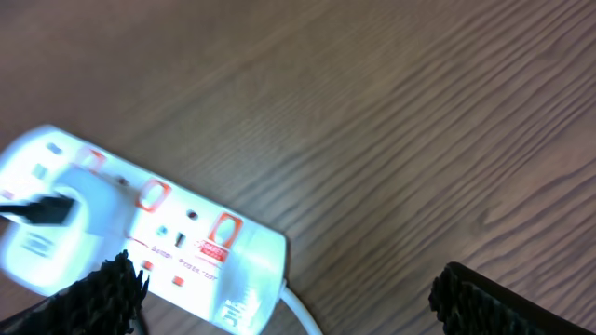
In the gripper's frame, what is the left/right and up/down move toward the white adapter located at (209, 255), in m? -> Left: 0.054 metres; down: 0.058 metres
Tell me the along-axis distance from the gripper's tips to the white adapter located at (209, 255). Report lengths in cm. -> 7.6 centimetres
